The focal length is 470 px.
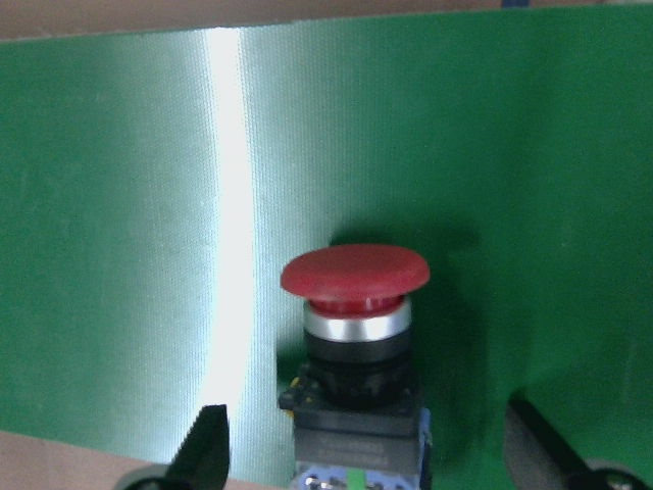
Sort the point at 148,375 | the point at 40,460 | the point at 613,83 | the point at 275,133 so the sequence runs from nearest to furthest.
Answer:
the point at 613,83
the point at 275,133
the point at 148,375
the point at 40,460

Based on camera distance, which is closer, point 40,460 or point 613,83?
point 613,83

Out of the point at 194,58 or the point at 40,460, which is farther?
the point at 40,460

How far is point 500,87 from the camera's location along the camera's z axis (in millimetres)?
129

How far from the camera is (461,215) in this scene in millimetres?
139

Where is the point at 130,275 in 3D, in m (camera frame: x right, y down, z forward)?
(-0.070, 0.011, 0.168)

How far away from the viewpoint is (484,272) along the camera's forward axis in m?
0.140

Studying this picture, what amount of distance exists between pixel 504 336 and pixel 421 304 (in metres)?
0.026

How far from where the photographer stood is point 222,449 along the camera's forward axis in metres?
0.141

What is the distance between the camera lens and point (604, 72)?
12.2 cm

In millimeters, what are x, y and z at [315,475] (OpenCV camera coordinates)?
(-3, 63, 129)

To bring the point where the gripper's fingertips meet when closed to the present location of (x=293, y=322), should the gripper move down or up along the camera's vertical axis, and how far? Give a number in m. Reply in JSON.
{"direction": "up", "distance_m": 0.033}

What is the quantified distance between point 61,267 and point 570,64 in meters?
0.178

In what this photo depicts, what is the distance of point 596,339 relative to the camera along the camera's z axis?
13.6cm

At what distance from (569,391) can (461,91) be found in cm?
9.3

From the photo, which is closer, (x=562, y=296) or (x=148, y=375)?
(x=562, y=296)

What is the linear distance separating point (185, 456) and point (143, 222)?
8.0 centimetres

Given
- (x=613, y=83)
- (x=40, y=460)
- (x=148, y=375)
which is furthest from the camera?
(x=40, y=460)

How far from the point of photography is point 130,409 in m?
0.178

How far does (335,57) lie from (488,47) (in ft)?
0.137

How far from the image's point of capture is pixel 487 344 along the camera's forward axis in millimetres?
144

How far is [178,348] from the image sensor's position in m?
0.169

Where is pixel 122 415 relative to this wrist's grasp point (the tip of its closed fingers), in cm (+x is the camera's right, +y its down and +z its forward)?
(-8.9, 0.7, 1.9)

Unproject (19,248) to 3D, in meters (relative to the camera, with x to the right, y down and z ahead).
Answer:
(-0.117, 0.001, 0.179)

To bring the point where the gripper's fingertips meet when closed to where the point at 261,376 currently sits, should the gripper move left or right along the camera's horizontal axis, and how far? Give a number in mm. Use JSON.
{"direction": "left", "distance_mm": 35}

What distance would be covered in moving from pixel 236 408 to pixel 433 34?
136 millimetres

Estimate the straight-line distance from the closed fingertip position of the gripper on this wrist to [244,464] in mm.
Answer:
47
